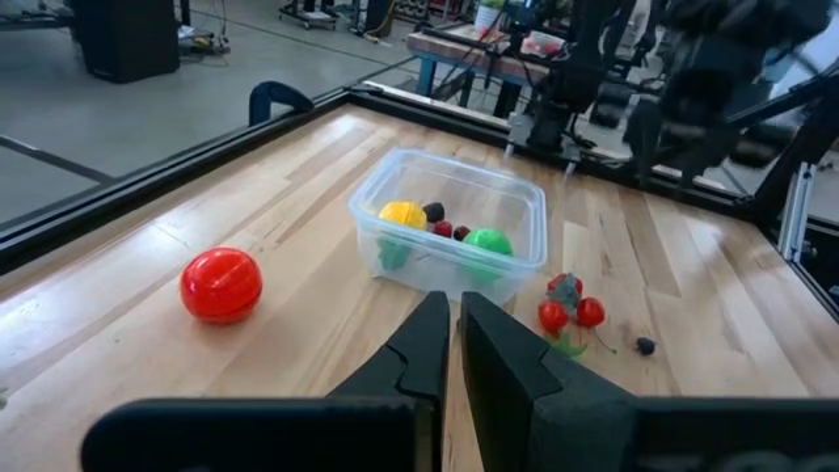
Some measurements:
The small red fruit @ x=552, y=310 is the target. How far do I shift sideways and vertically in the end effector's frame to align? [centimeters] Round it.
right: 10; down: 13
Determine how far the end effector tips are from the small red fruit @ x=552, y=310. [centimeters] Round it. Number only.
29
